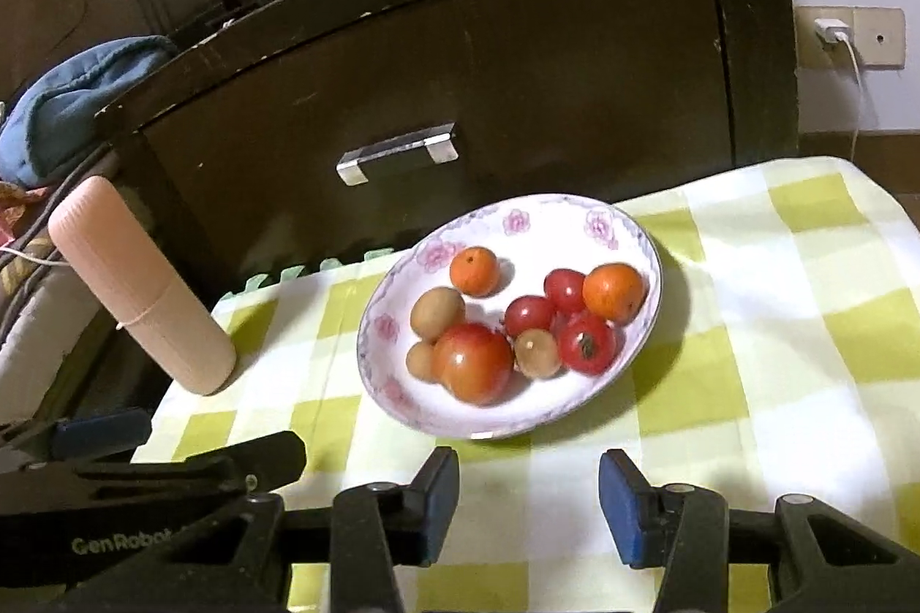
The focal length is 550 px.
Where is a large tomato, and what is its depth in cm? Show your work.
Pixel: (472, 362)
Opposite edges: (435, 344), (509, 381)
Span in the image = √((509 − 435)² + (381 − 344)²) = 83 px
Physical span ≈ 4.5 cm
Depth = focal length × physical span ÷ span in the image = 550 × 4.5 ÷ 83 = 29.8 cm
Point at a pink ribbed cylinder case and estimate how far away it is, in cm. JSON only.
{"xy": [137, 295], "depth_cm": 30.8}
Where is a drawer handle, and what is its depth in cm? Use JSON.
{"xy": [397, 153], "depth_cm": 35.5}
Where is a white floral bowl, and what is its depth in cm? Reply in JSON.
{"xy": [565, 212], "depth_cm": 35.8}
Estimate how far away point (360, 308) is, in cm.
40.1
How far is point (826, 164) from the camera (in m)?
0.331
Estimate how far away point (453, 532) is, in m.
0.264
